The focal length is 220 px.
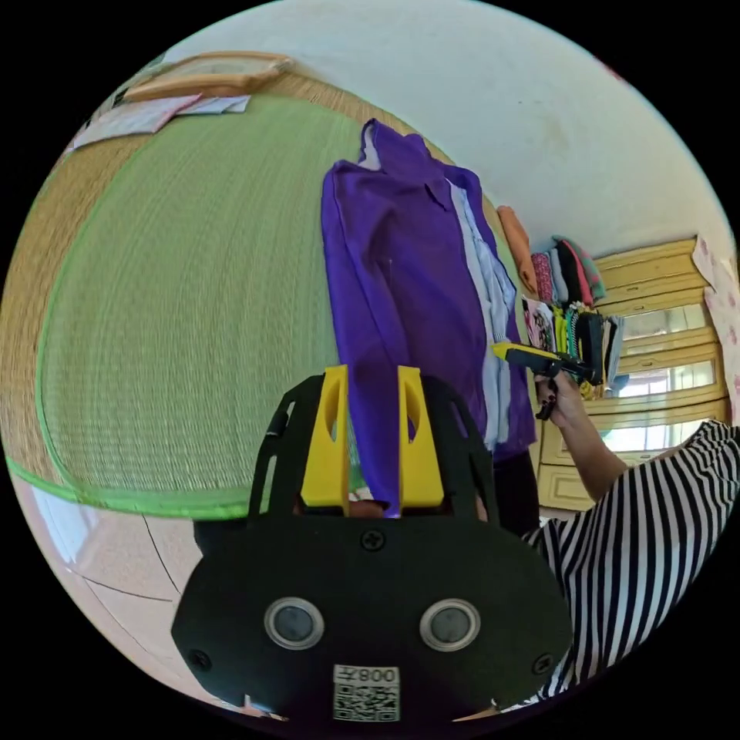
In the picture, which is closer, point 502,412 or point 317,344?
point 317,344

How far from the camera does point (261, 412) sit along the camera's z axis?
0.636 ft

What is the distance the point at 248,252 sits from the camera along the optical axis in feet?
0.650

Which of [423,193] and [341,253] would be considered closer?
[341,253]

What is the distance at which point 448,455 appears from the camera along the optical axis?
76 millimetres

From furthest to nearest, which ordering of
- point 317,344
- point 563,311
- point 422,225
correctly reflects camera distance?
point 563,311 > point 422,225 > point 317,344

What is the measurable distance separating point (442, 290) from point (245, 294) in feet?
1.058

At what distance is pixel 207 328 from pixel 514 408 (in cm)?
66.8

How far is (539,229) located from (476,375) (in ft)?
4.458

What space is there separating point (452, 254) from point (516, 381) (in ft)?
1.306

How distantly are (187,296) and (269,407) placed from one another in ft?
0.469

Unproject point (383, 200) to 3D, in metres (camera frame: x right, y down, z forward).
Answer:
(0.016, -0.318, 0.314)

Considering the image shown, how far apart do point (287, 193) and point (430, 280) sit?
0.274 m

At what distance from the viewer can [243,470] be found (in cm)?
17.2

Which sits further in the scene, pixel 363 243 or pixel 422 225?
pixel 422 225

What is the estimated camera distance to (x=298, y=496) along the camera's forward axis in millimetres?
63

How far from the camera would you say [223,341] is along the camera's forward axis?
179 mm

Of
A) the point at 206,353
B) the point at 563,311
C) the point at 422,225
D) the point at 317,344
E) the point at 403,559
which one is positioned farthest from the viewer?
the point at 563,311

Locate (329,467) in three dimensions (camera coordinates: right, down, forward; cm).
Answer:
(-1.6, 3.2, 7.2)

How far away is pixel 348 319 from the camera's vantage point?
24.0cm

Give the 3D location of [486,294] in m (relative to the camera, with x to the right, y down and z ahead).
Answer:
(0.313, -0.230, 0.530)

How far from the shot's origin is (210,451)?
0.517 feet

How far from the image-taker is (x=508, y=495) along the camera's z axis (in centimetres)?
45.3
